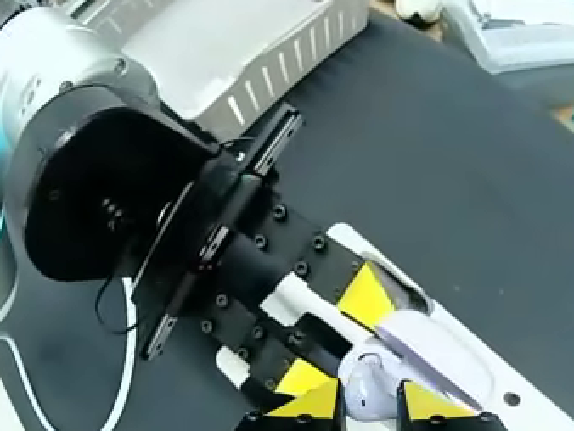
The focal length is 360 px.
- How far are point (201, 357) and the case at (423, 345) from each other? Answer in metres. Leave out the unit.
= 0.243
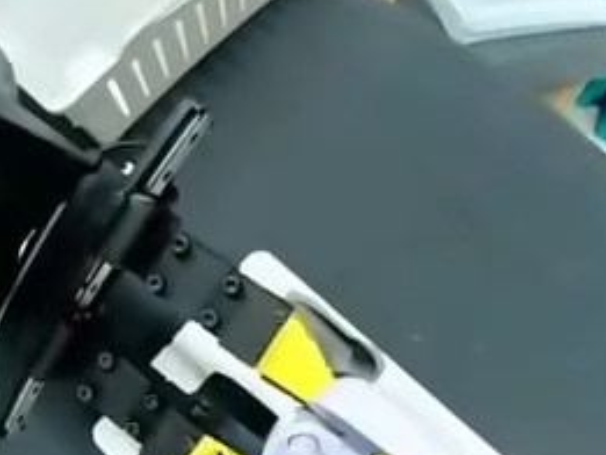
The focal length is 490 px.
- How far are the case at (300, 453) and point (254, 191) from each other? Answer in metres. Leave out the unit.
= 0.220
